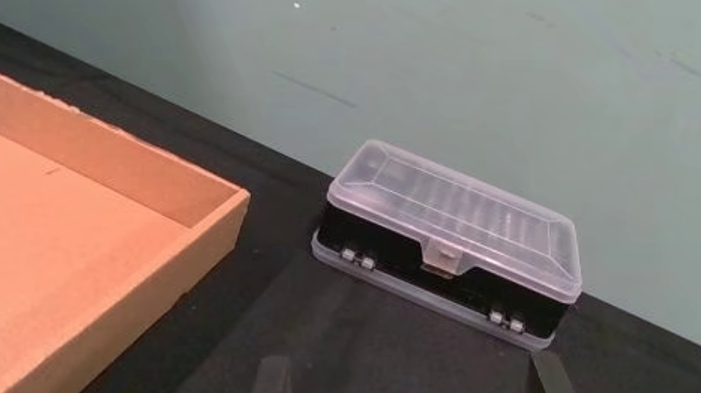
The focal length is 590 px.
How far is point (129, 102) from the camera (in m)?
0.452
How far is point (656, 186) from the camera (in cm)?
63.0
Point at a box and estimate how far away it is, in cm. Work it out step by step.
Position in the image: (472, 251)
Endpoints: (329, 191), (578, 296)
Size in the image = √((578 - 329)² + (296 - 191)²) = 270 px
Actual size ≈ 15.1 cm
Depth = focal length × actual size / size in the image = 590 × 15.1 / 270 = 33.0 cm
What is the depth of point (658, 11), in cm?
57.2
